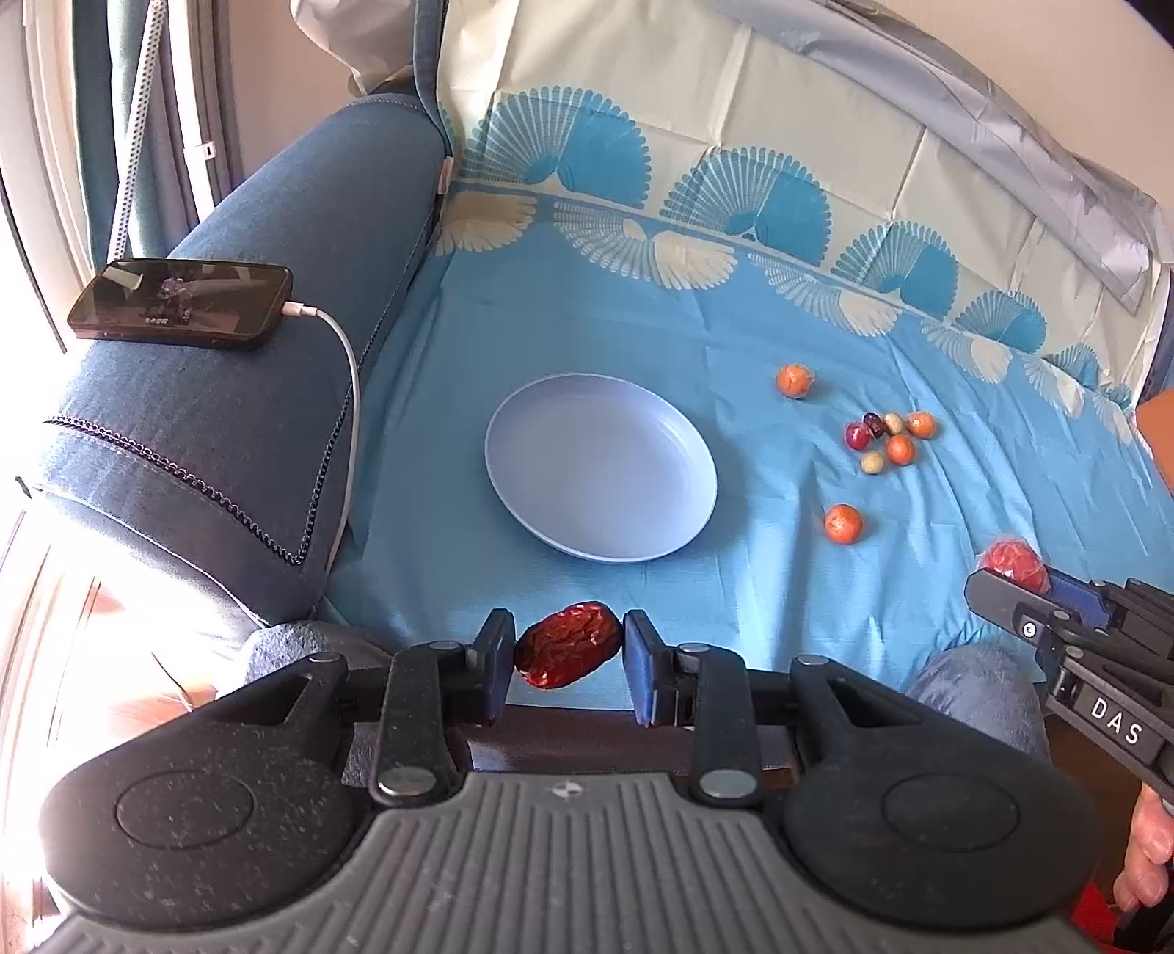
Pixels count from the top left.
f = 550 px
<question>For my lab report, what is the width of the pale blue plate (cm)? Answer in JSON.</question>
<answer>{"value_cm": 19.3}</answer>
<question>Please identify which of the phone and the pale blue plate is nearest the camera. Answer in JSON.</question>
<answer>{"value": "phone"}</answer>
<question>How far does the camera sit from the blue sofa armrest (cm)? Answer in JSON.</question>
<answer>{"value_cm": 24.1}</answer>
